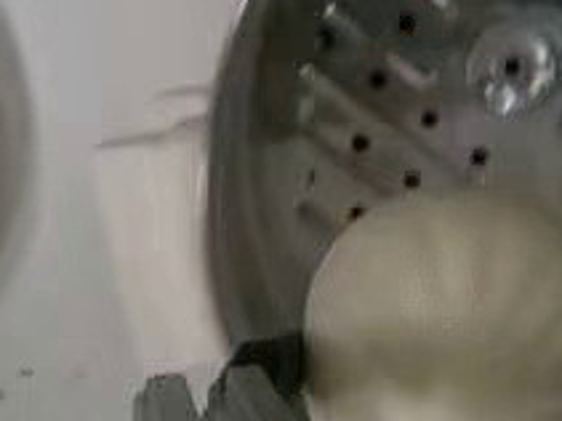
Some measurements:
### How much farther into the scene does the surface at (129, 131) lie than the surface at (363, 67) in centimeters?
16.1 centimetres.

### What is the distance between the camera and the surface at (9, 99) in centimeters?
48.1 centimetres.

### is the surface at (195, 345) further away than 70 centimetres from cam
Answer yes or no.
No.

### Depth check: which is nearer the camera, the surface at (102, 177) or the surface at (539, 395)?
The surface at (539, 395).

### Give me the range from the camera to the surface at (257, 179). (Unit: centimeters)
32.9 centimetres.

